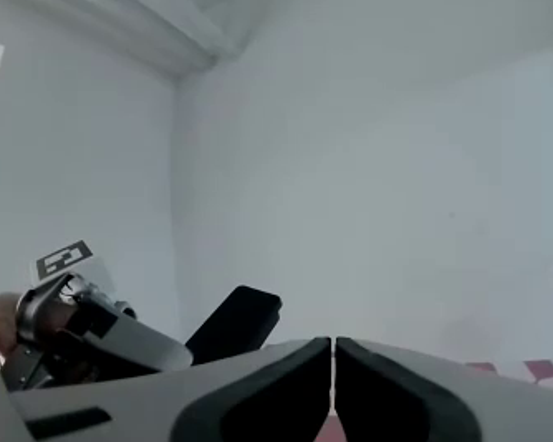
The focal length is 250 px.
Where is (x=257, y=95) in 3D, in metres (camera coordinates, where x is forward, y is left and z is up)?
(1.317, 0.125, 0.696)

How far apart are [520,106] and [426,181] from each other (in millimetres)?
558

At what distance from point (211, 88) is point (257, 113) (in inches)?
17.04

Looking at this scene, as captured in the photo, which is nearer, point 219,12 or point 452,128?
point 452,128

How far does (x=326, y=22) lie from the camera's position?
1098 millimetres

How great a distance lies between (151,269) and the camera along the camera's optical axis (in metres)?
1.554

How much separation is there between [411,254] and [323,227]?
421 mm

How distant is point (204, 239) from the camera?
154.1cm

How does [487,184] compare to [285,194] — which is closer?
[487,184]

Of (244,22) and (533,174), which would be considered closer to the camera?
(533,174)

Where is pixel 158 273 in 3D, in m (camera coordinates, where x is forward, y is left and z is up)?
(1.595, 0.770, -0.339)

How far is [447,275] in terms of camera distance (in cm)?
89.2

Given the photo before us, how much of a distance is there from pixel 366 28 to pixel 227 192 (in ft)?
3.769

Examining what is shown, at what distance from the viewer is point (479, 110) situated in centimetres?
78.0

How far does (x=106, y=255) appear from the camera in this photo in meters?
1.314

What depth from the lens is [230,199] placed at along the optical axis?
142.6cm

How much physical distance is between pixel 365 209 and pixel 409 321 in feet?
1.837

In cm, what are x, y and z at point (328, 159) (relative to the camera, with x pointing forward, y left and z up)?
(113.2, -23.9, 28.9)

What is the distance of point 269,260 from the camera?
1324mm

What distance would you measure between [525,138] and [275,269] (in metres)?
1.342

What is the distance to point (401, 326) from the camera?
3.287 feet
